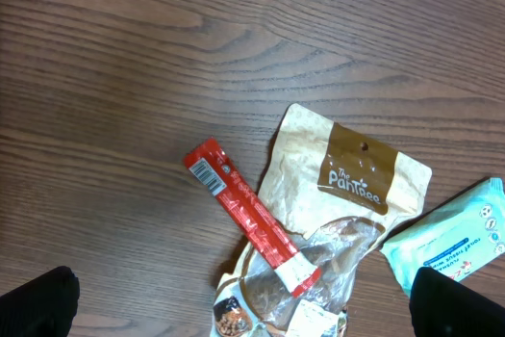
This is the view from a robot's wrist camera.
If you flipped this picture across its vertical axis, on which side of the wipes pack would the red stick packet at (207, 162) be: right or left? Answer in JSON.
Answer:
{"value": "right"}
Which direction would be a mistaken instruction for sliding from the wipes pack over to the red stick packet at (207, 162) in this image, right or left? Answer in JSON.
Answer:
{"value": "right"}
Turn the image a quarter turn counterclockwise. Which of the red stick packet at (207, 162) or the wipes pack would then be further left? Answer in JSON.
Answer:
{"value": "the red stick packet"}
